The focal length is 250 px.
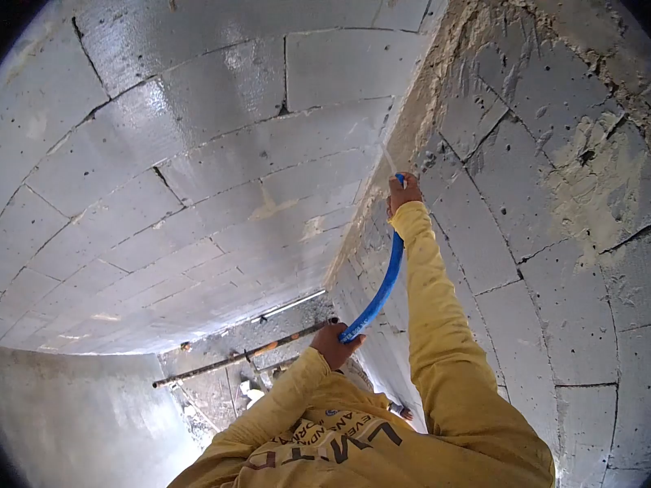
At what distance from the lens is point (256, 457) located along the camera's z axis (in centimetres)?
22.2

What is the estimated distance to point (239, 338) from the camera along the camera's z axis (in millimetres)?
2657

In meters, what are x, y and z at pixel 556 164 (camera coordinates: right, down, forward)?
(0.403, -0.149, 0.279)

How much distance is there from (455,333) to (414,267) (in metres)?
0.13

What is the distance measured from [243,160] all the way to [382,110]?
39.4 centimetres

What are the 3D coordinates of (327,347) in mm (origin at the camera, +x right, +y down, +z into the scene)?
(3, 187, 424)

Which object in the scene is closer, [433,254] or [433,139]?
[433,254]

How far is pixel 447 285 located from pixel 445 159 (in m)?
0.37

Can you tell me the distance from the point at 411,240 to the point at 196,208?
1.898 feet

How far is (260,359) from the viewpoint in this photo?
2.65m

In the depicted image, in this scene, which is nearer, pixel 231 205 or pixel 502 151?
pixel 502 151

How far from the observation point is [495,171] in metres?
0.43

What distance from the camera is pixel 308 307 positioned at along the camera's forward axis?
2.83 metres

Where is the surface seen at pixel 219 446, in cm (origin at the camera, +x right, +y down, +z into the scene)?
(-17.0, 31.0, 26.6)

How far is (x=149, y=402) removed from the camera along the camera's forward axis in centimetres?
174.2

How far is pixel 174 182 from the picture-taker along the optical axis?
1.697ft

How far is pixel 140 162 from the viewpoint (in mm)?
400

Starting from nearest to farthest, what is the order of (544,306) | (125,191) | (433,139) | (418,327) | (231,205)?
1. (418,327)
2. (544,306)
3. (125,191)
4. (433,139)
5. (231,205)

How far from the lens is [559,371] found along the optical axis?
0.33 m

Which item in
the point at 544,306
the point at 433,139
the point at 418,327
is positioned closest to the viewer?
the point at 418,327

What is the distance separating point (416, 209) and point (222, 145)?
1.417 feet

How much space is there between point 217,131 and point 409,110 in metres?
0.49

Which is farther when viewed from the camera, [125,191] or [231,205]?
[231,205]
